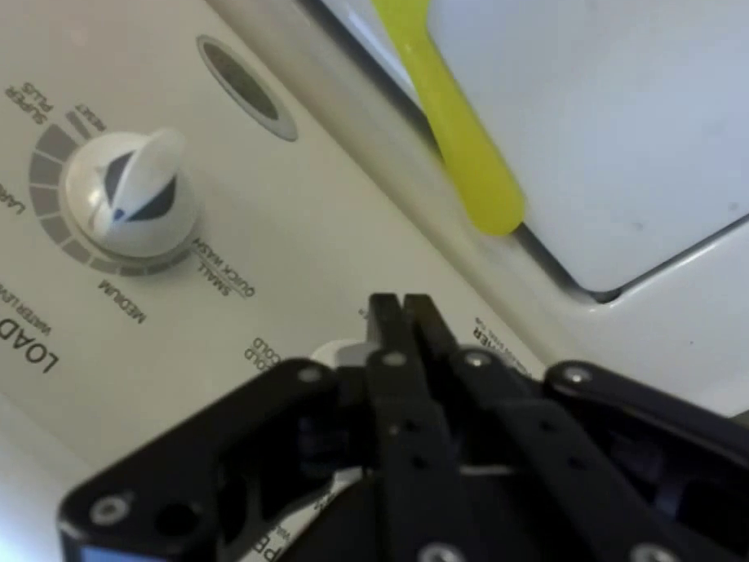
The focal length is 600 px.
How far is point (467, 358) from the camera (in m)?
0.129
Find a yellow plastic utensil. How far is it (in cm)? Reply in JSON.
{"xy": [474, 163], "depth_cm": 24.8}
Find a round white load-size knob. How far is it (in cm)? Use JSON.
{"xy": [130, 192], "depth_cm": 15.8}
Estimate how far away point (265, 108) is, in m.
0.217
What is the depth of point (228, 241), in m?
0.195
